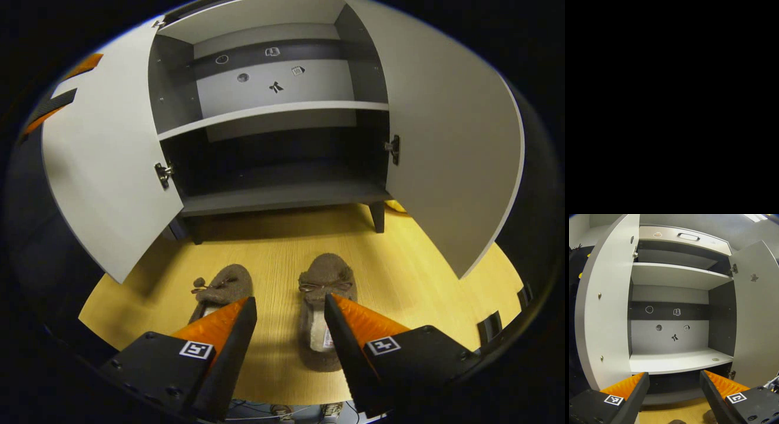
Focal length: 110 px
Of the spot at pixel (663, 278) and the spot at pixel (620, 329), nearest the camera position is the spot at pixel (620, 329).
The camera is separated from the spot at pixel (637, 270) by 17 inches.
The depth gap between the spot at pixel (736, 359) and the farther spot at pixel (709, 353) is 6 inches.
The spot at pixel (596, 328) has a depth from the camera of 5 inches.
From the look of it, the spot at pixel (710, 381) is 4 inches from the camera.
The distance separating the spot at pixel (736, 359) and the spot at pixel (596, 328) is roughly 21 inches.
